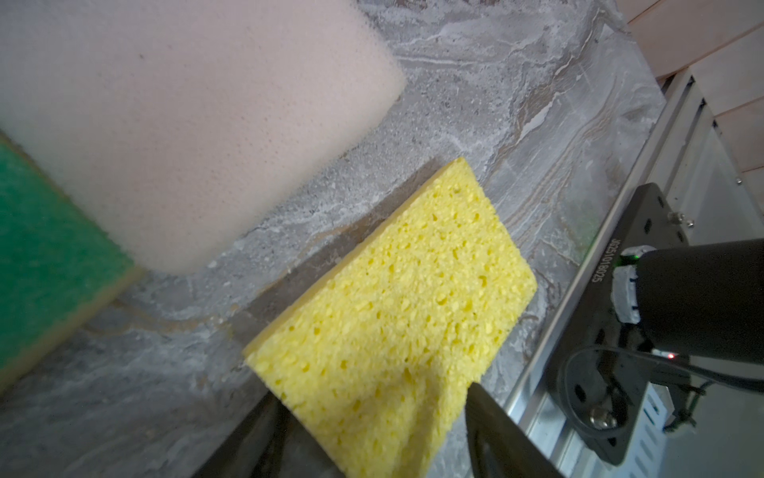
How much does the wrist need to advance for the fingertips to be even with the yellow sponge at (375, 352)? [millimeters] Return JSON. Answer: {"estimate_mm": 7}
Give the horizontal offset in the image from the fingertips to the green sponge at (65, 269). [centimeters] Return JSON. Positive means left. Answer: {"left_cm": 7.5}
